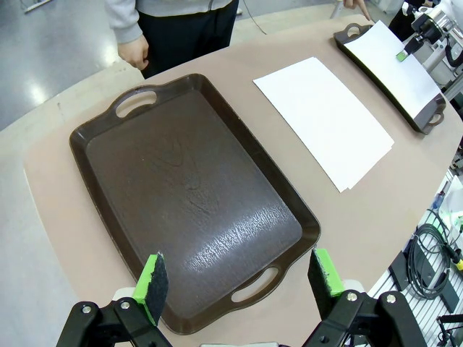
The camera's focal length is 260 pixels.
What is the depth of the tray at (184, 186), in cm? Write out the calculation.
True size ≈ 29.0 cm
Edge pixels: (117, 247), (263, 148)
Apparent size = √((263 - 117)² + (247 - 148)²) = 176 px
Distance from the camera = focal length · true size / apparent size = 260 · 29.0 / 176 = 42.8 cm
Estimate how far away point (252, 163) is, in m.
0.461
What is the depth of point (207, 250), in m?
0.394
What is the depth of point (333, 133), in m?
0.524
